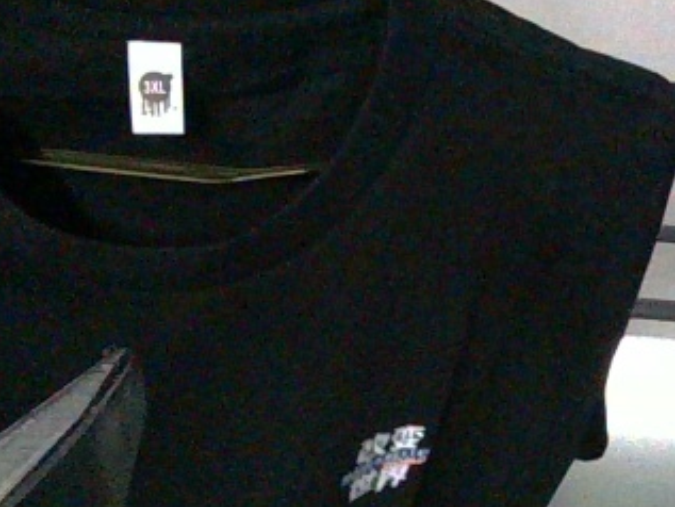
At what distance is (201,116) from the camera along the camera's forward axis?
0.955 ft

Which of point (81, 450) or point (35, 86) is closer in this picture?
point (81, 450)

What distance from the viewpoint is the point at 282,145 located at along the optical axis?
29.5cm

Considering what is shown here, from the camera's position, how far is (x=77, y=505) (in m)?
0.086

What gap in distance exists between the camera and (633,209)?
317mm

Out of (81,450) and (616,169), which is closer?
(81,450)

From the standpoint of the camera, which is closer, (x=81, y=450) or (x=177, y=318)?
(x=81, y=450)

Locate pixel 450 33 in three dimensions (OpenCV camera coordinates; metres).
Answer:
(0.038, -0.073, 0.277)

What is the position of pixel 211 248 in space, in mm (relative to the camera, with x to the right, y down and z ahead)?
(-39, -2, 274)

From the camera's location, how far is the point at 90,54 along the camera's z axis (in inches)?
10.92

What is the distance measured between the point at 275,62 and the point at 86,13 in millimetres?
62

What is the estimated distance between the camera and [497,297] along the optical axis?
12.46 inches

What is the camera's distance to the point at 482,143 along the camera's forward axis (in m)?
0.289

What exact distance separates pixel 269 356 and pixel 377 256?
0.051 meters

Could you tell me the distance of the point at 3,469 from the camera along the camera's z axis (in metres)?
0.079

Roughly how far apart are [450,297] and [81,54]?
0.490 ft

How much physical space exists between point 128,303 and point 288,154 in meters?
0.073

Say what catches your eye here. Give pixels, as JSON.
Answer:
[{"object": "wire hanger", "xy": [169, 169]}]
